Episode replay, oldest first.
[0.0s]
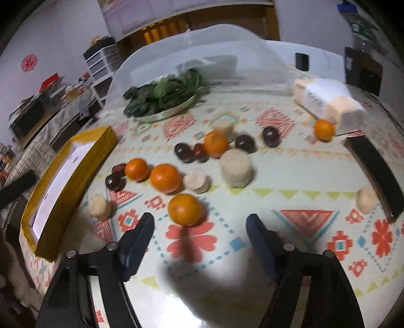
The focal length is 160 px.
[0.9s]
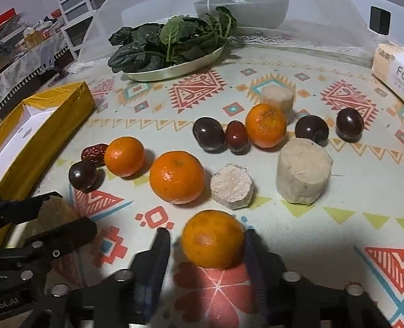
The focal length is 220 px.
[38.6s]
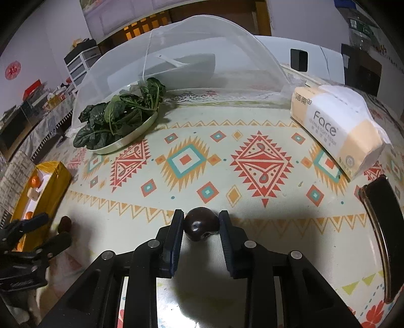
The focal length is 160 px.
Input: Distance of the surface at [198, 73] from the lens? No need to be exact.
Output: 24cm.
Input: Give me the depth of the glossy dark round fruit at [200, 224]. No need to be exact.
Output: 11cm.
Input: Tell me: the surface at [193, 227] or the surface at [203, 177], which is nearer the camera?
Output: The surface at [193, 227].
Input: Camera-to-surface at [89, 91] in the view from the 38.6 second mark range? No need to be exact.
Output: 36cm.
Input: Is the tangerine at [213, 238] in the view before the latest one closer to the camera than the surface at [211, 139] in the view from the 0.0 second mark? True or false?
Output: True.
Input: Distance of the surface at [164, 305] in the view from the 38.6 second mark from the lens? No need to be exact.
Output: 9cm.
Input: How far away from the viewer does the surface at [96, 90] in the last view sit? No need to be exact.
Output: 37cm.
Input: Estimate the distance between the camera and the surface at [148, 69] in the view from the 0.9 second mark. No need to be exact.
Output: 28cm.
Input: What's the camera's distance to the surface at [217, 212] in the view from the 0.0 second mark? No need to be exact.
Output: 16cm.
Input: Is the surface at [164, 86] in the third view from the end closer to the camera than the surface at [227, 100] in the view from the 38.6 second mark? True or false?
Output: False.
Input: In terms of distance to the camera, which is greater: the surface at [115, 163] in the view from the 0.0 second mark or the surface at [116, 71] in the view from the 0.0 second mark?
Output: The surface at [116, 71] in the view from the 0.0 second mark.
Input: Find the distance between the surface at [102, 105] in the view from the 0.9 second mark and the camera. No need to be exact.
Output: 29cm.
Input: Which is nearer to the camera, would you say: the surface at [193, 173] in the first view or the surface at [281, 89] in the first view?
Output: The surface at [193, 173] in the first view.
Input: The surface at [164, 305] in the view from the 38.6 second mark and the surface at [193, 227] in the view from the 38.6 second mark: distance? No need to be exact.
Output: 8cm.
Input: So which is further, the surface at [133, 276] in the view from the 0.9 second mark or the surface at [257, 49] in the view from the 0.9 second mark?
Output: The surface at [257, 49] in the view from the 0.9 second mark.
